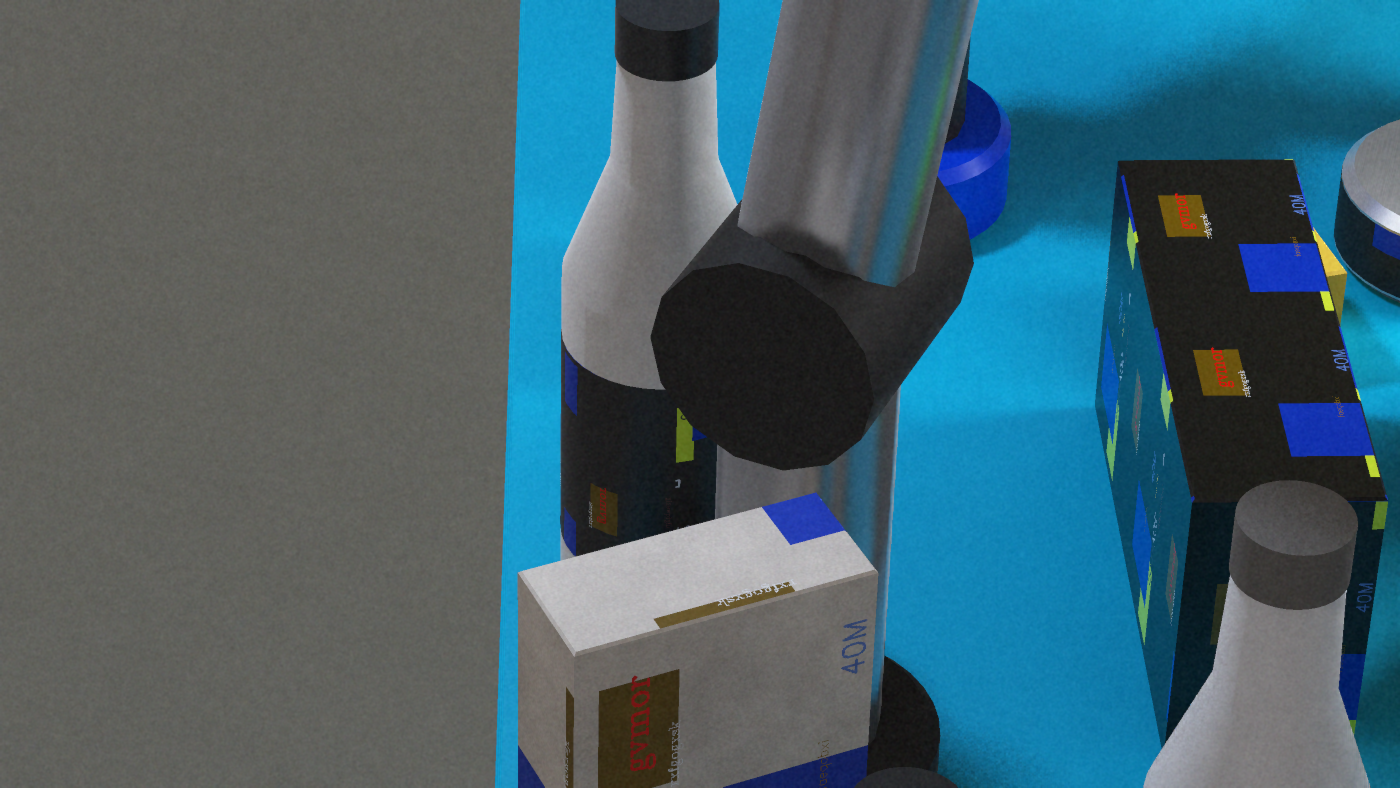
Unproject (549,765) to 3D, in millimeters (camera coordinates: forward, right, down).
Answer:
(1170, -40, 98)

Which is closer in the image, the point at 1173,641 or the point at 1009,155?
the point at 1173,641

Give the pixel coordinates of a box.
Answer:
(1237, 394)

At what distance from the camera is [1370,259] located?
1558mm

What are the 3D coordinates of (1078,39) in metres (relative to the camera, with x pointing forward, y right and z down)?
(1.699, 0.145, -0.136)

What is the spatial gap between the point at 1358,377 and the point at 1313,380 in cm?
17.8

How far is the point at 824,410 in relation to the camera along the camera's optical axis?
1.205 m

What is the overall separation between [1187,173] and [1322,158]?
20.6 centimetres

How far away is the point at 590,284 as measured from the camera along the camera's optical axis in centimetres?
131.0

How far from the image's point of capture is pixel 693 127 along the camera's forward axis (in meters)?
1.284

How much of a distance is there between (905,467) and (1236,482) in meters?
0.191

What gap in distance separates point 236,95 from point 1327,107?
5.751ft

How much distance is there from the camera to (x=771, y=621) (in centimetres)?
115.3

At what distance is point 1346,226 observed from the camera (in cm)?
156.8

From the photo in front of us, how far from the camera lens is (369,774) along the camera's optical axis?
2.705m

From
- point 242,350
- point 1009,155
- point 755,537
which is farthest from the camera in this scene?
point 242,350

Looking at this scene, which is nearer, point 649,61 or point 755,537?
point 755,537

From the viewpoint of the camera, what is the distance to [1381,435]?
4.921ft
